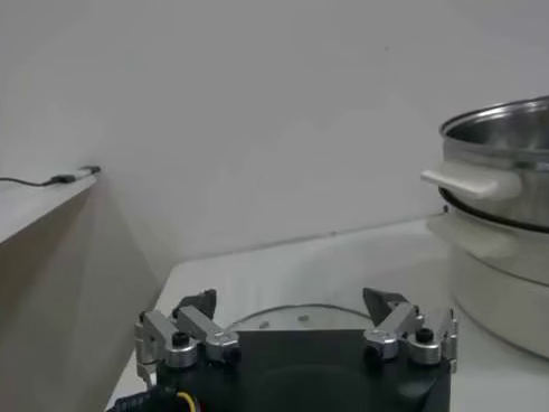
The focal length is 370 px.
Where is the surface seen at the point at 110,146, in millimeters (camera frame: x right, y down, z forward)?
(-302, -110, 671)

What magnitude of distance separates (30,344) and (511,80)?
1104mm

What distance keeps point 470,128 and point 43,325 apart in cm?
90.0

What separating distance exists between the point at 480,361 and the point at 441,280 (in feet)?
0.508

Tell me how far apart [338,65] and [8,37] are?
556mm

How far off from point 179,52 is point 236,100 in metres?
0.122

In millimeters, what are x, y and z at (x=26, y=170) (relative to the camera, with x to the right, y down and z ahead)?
(-469, -66, 685)

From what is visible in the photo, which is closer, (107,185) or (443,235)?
(443,235)

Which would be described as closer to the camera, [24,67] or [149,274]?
[24,67]

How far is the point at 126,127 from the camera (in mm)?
660

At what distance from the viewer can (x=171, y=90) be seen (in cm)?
64.0

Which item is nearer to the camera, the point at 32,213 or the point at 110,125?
the point at 32,213

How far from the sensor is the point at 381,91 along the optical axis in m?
0.641

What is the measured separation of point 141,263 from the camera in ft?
2.456

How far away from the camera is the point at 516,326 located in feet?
1.222

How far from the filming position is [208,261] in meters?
0.720

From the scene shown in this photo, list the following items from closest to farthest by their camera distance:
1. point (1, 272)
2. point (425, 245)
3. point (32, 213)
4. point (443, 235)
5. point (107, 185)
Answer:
point (443, 235)
point (32, 213)
point (425, 245)
point (107, 185)
point (1, 272)

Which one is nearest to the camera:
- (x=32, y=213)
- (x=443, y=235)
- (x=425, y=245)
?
(x=443, y=235)

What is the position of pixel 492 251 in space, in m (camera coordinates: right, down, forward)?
(0.207, 0.043, 0.347)

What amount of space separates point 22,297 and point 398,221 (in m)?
0.797

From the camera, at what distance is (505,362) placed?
0.375m

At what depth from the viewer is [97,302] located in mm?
776

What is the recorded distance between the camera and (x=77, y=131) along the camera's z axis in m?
0.662
